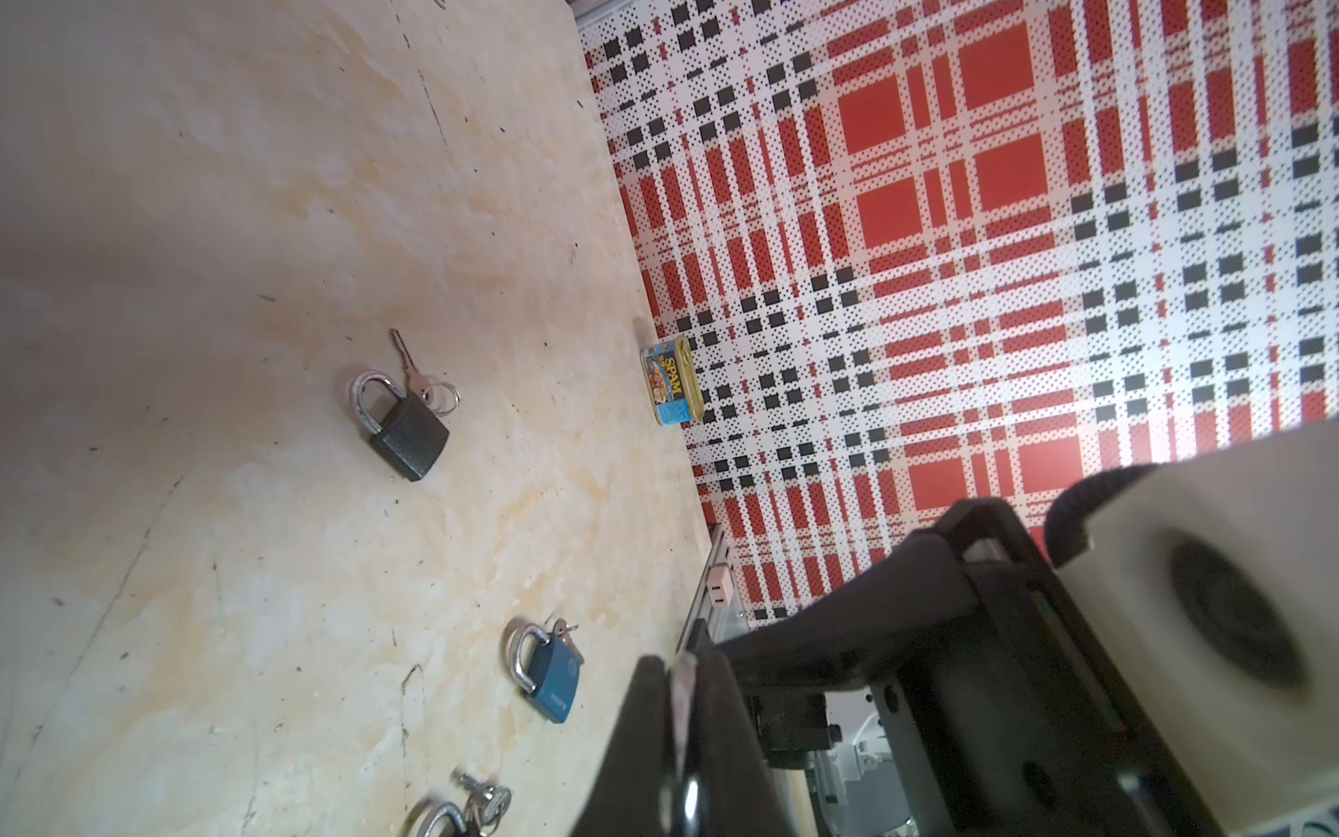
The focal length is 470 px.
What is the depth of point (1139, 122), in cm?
53.7
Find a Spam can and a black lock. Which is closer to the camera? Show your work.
Spam can: at (667, 361), depth ≈ 57.1 cm
Black lock: at (411, 434), depth ≈ 22.9 cm
Comparison: 22.9 < 57.1
Closer: black lock
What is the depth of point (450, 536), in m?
0.253
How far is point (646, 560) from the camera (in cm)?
48.0
